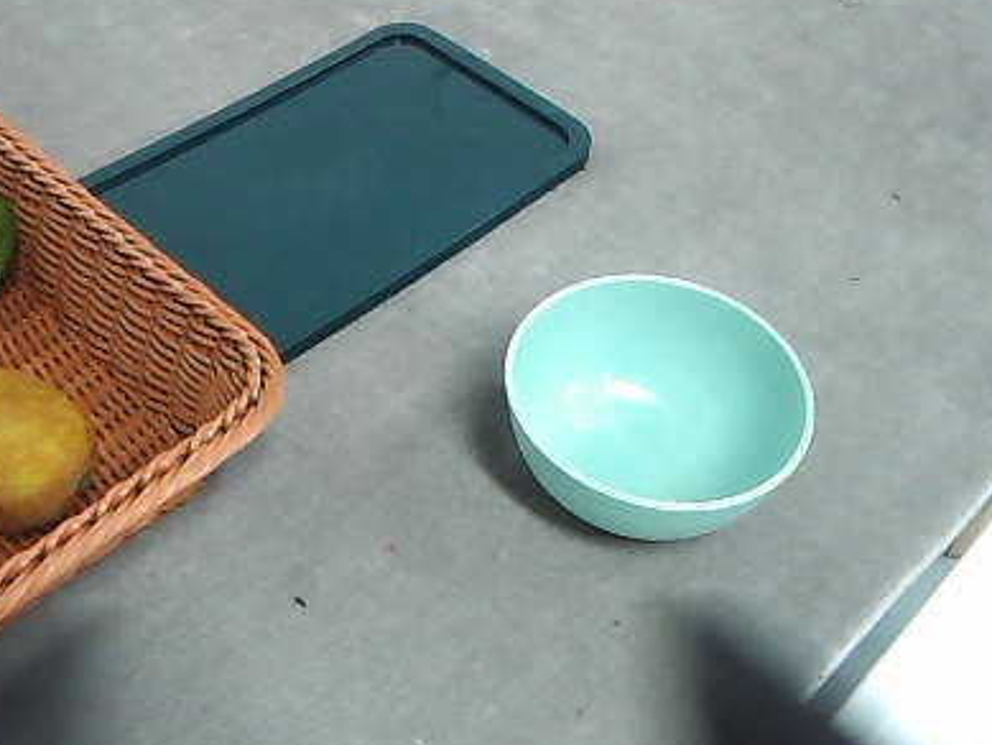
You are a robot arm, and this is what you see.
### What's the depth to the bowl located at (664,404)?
About 51 cm from the camera.

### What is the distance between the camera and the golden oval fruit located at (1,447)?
Around 43 cm.

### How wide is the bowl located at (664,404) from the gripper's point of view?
About 12 cm across.

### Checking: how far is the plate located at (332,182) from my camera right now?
Somewhere near 61 cm.

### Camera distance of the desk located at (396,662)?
Roughly 43 cm from the viewpoint.

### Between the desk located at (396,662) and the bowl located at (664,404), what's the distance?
They're about 17 cm apart.

